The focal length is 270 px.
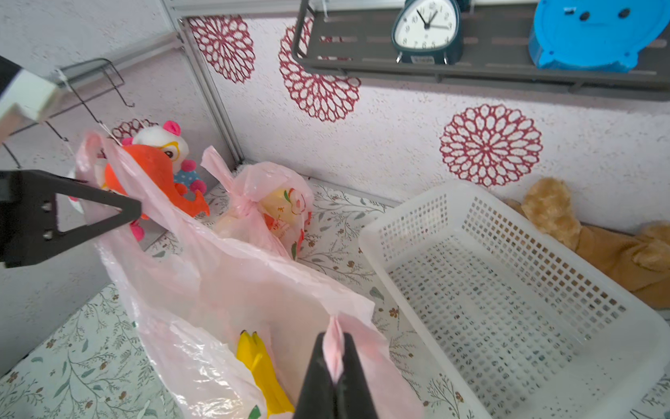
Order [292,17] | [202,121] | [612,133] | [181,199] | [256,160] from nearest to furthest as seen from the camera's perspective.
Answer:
[612,133] < [292,17] < [181,199] < [202,121] < [256,160]

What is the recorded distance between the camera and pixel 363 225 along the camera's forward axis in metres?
0.649

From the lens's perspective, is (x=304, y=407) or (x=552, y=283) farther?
(x=552, y=283)

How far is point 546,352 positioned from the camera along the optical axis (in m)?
0.425

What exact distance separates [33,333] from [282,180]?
2.089ft

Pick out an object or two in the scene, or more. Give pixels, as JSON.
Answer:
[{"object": "banana", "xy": [262, 369]}]

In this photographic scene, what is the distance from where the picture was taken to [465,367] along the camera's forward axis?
42.6 centimetres

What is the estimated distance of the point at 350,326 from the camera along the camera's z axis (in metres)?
0.142

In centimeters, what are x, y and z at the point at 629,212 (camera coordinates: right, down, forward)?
(51.2, 0.5, 46.8)

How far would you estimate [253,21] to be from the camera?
1.885 feet

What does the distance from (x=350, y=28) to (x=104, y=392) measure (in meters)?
0.721

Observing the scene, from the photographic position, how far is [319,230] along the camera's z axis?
65.8 cm

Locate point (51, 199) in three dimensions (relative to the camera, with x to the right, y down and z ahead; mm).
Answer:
(-225, -7, 213)

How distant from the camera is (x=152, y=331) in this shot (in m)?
0.247

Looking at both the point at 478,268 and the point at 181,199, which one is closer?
the point at 478,268

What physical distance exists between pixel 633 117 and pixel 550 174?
5.11 inches

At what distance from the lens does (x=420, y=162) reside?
60.7 centimetres

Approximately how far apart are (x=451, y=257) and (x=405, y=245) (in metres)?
0.094
